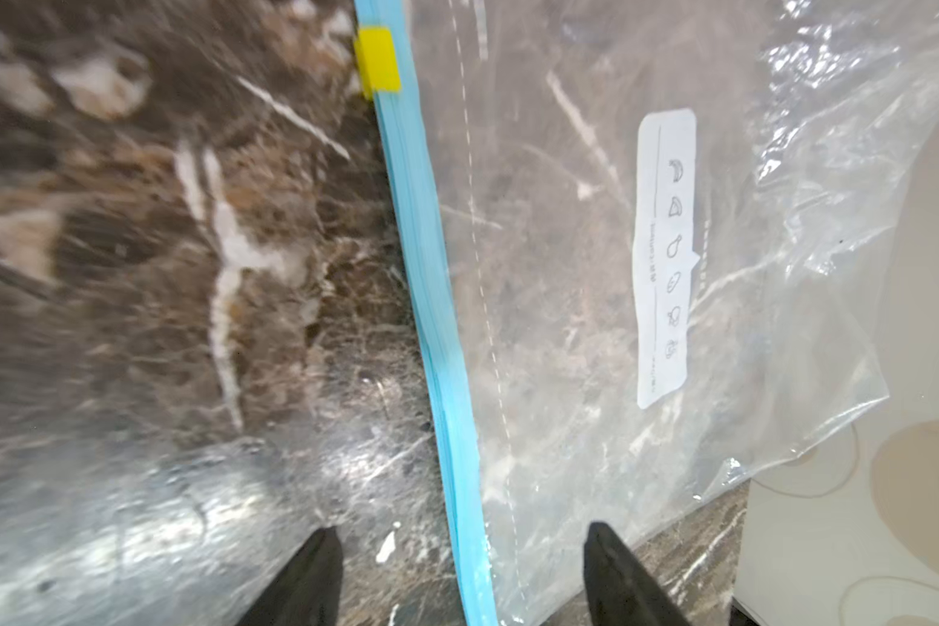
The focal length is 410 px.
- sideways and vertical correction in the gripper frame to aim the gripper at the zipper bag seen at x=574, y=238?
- 43 millimetres to the right, 42 millimetres up
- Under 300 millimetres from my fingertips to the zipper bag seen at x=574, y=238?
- Yep
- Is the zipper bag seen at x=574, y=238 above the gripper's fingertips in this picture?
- Yep
